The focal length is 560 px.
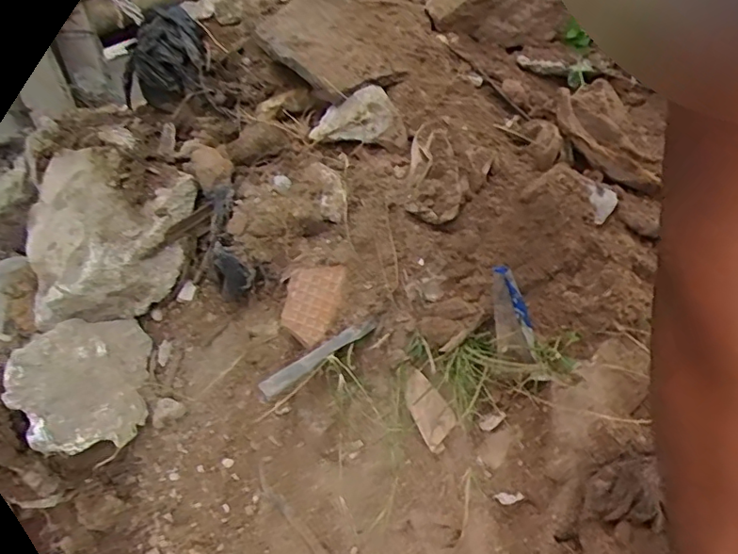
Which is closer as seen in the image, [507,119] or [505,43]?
[507,119]

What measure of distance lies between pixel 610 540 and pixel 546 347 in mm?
169

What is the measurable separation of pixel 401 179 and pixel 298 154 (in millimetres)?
114

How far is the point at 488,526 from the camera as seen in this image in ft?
1.732

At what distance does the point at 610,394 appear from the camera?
1.747ft

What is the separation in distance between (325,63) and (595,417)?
44.1cm

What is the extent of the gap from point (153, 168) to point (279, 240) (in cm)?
15.8

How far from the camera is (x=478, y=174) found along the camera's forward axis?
56.3cm

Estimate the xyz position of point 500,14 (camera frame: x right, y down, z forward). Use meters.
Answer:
(0.158, -0.316, 0.671)

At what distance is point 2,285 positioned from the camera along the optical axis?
58.6cm

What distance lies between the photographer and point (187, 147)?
62.4 centimetres

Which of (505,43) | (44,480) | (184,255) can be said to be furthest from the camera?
(505,43)

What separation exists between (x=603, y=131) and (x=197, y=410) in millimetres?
537

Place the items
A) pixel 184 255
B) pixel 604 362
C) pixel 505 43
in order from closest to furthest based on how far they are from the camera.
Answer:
pixel 604 362 → pixel 184 255 → pixel 505 43

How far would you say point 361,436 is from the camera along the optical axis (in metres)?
0.507

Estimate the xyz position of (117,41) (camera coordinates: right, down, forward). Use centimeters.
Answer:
(-44.2, -41.2, 97.6)

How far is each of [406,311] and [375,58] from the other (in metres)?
0.280

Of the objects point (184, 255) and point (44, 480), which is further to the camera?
point (184, 255)

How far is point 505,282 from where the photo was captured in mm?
511

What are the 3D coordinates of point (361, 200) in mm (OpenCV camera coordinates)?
(-7, -76, 548)

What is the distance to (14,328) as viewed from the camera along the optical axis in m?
0.561

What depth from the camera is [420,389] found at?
1.688ft
